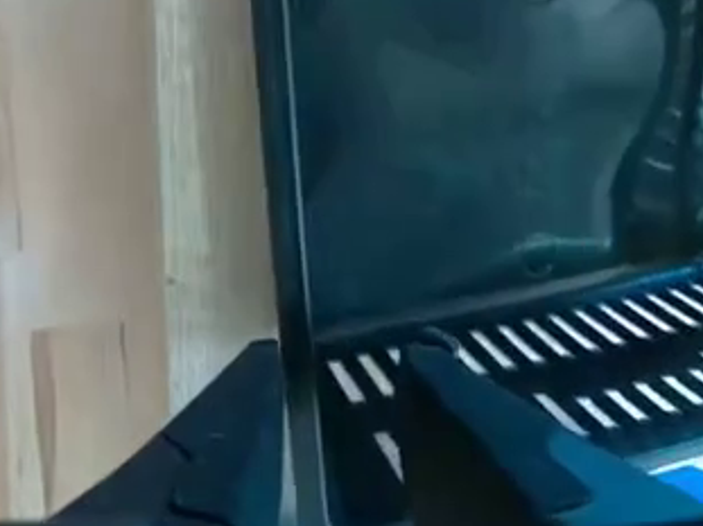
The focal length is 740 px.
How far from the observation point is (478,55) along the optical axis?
8.18 inches

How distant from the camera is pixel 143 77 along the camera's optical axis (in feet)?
0.585

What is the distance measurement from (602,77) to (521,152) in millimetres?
33

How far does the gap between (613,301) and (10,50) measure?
7.10 inches

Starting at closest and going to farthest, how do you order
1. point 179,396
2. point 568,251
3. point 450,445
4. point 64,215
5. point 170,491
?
point 170,491
point 450,445
point 64,215
point 179,396
point 568,251

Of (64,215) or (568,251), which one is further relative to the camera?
(568,251)

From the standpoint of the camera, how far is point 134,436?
0.206m

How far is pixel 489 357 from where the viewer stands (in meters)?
0.198

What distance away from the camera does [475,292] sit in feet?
0.744

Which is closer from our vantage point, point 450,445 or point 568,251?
point 450,445

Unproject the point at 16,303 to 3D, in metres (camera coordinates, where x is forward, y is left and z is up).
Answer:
(0.182, 0.086, -0.011)

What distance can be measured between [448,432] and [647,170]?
18.1 cm

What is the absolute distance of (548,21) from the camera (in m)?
0.213

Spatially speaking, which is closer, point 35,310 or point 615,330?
point 35,310

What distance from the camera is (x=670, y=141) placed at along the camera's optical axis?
0.782 ft

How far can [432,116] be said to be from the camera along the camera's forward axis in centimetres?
20.7

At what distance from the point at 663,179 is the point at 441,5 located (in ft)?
0.311

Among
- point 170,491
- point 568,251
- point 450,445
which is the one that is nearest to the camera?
point 170,491

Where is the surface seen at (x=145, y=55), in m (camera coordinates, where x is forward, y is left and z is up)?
(0.177, 0.051, 0.052)

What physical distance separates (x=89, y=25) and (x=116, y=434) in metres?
0.111

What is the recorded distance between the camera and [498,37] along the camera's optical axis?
20.9 centimetres

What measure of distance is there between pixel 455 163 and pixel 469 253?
28 mm

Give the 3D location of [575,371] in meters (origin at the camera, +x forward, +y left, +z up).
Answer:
(0.191, -0.055, -0.027)
